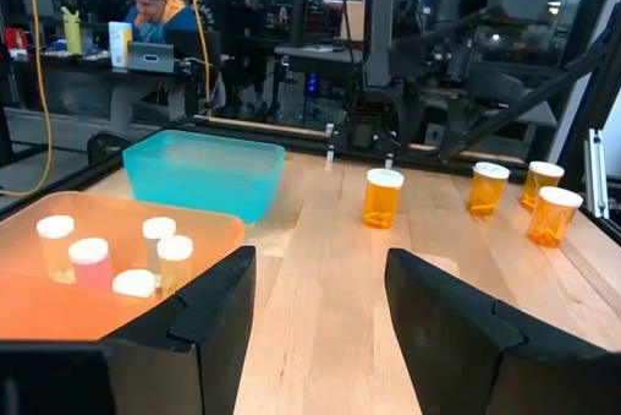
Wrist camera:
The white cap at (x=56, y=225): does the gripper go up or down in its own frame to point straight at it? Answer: down
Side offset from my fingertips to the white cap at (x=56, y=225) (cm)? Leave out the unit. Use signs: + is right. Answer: -19.9
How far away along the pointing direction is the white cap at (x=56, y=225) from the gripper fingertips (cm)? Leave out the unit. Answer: 19.6
